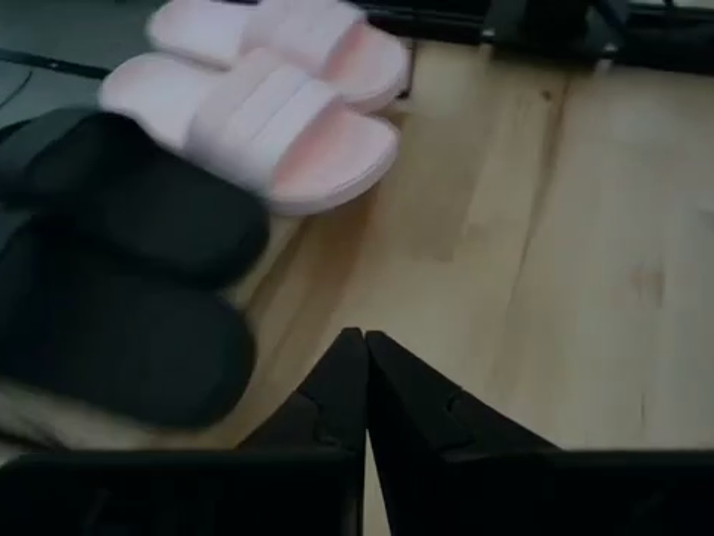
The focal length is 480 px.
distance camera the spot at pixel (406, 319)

Approx. 13.1 in

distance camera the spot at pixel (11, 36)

Approx. 81.4 in

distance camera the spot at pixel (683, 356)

Approx. 12.3 in

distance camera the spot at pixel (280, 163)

Approx. 12.3 in

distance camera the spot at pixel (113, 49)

Approx. 76.9 in

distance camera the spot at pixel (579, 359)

Approx. 12.3 in

